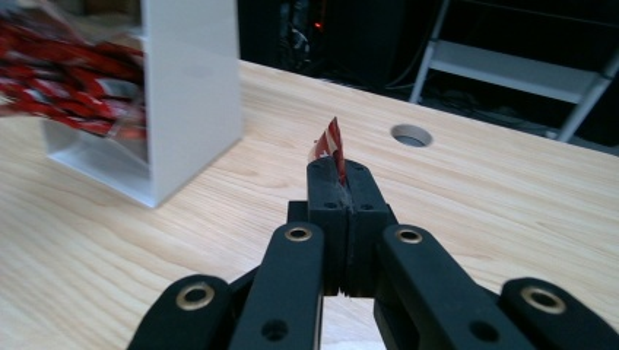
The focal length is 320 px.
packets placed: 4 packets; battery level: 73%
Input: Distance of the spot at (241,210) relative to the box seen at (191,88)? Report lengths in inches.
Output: 4.2 inches
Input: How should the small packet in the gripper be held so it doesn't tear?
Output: Gently, with a light grip.
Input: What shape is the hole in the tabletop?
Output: Round.
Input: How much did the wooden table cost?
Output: The photo can't tell us that.
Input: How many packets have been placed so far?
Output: 4 packets.
